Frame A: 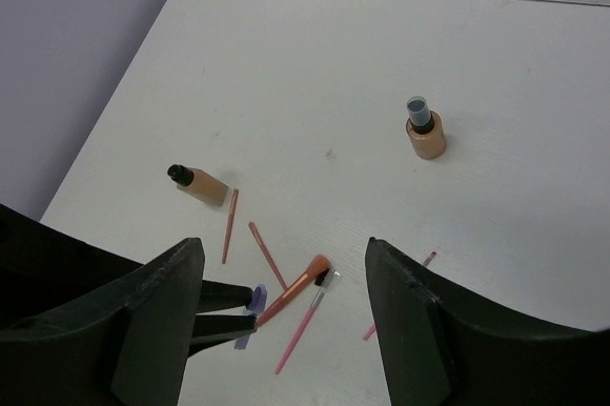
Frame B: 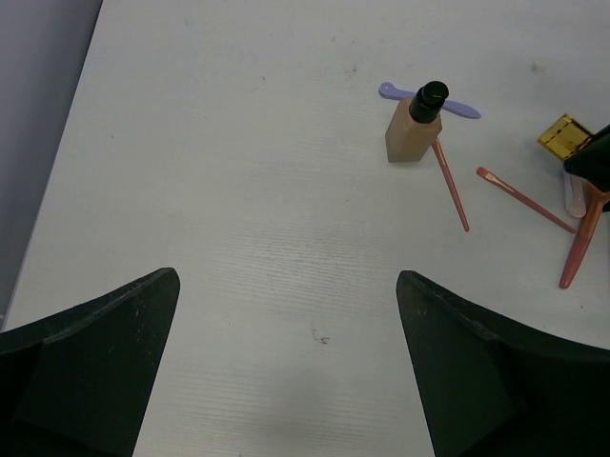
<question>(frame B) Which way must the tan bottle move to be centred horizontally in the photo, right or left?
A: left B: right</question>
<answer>A: left</answer>
